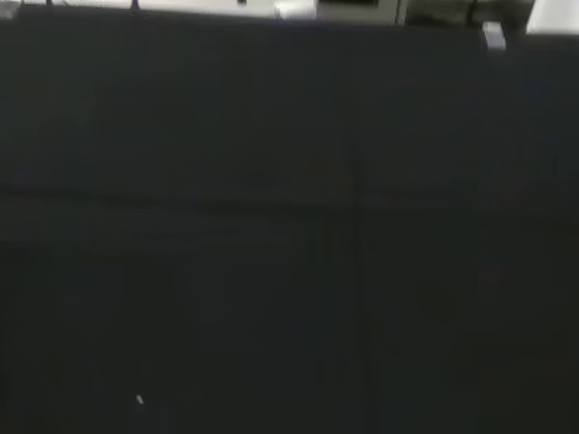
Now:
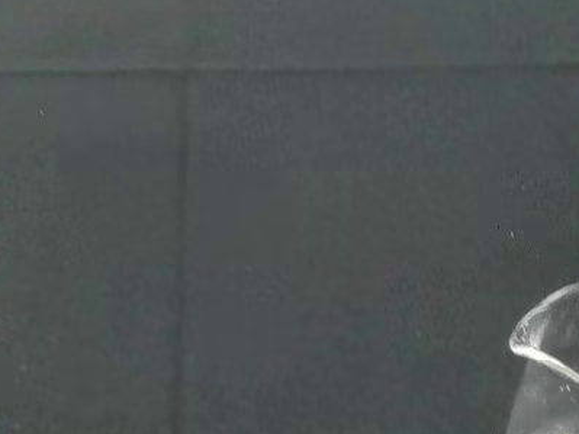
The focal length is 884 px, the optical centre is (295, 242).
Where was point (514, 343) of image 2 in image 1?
out of view
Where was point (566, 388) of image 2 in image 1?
out of view
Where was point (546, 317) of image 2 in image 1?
out of view
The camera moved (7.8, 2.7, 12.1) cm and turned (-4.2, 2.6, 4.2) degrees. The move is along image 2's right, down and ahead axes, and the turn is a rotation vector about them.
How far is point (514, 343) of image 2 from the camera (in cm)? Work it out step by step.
In image 1: out of view, so can't triangulate
Depth: about 29.5 cm
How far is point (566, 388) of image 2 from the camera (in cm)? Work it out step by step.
In image 1: out of view, so can't triangulate
Depth: about 28.5 cm
